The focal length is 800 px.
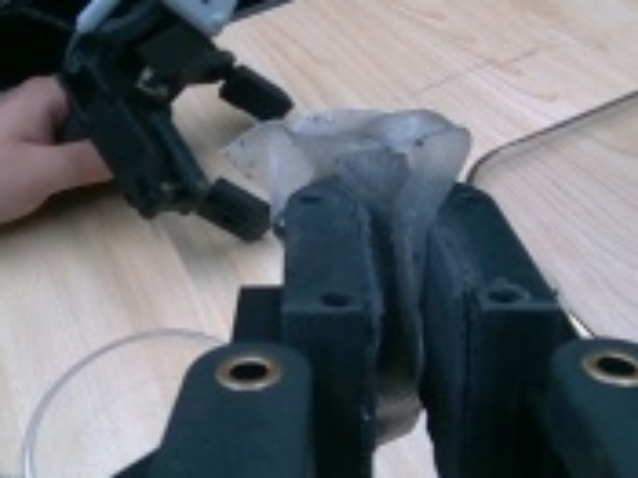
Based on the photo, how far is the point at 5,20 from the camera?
1.264 ft

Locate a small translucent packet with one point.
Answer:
[373, 162]

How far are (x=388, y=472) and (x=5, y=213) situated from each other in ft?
0.77

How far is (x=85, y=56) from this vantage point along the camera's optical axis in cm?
36.4

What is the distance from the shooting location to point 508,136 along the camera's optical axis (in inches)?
17.46

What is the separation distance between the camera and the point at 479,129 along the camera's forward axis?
45.0 cm

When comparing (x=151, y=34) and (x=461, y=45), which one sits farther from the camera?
(x=461, y=45)

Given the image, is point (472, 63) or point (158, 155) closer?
point (158, 155)

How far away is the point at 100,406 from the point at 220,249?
0.10m

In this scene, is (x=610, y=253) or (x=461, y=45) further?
(x=461, y=45)

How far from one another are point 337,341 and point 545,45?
0.47 metres

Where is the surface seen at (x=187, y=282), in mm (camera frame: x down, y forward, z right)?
(21, 394, -65)

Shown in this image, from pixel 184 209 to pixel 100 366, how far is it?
81 mm

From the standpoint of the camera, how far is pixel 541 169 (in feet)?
1.38

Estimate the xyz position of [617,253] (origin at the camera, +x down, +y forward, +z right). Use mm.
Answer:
(6, 374, 141)

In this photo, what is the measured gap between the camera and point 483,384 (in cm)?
7.6

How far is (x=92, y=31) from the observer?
0.36 m

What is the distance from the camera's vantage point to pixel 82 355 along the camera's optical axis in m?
0.37
